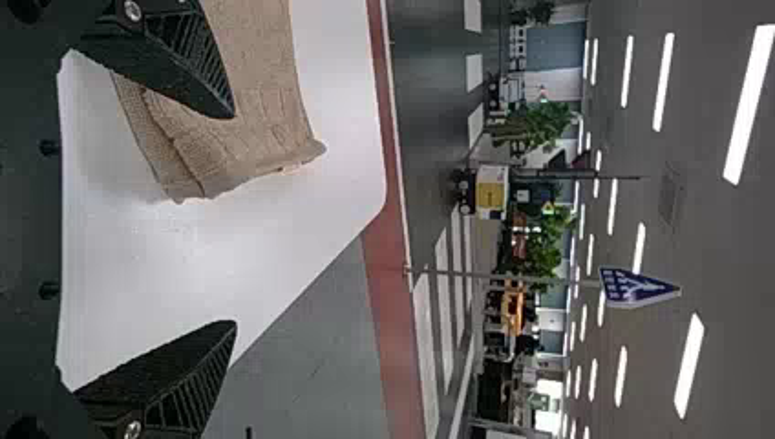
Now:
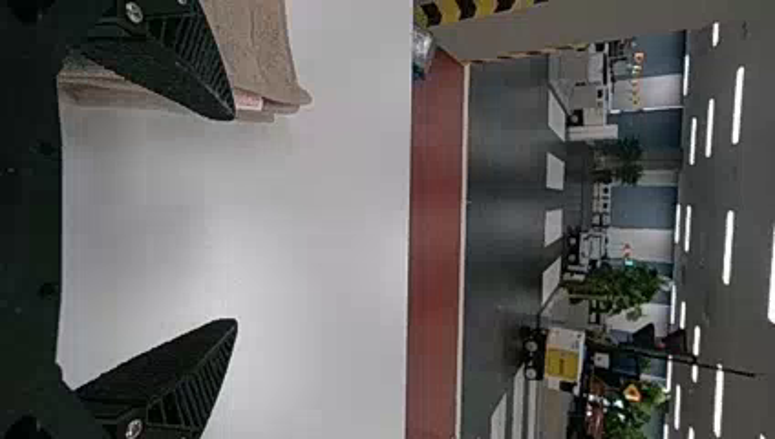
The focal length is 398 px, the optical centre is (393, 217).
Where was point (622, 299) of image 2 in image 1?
[538, 134]
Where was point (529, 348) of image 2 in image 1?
[461, 187]
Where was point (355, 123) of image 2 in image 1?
out of view
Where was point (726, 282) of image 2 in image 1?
[623, 106]
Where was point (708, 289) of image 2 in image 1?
[608, 116]
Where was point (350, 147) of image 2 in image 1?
out of view
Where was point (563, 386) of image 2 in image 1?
[493, 214]
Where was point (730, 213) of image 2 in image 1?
[629, 38]
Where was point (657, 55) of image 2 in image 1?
out of view
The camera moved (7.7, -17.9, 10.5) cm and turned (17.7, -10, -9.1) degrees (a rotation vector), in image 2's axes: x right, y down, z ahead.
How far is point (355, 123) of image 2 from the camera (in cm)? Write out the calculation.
Same point in image 1: out of view, so can't triangulate
Depth ≈ 39.3 cm
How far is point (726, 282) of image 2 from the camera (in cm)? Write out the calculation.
Same point in image 1: (623, 106)
Lens distortion: small
Corrected for the turn = (623, 106) rotated by (-17.7, 10, 9.1) degrees = (726, 273)
Shift in y = 273 - 282 = -9 px, too small to triangulate
Depth ≈ 655.0 cm
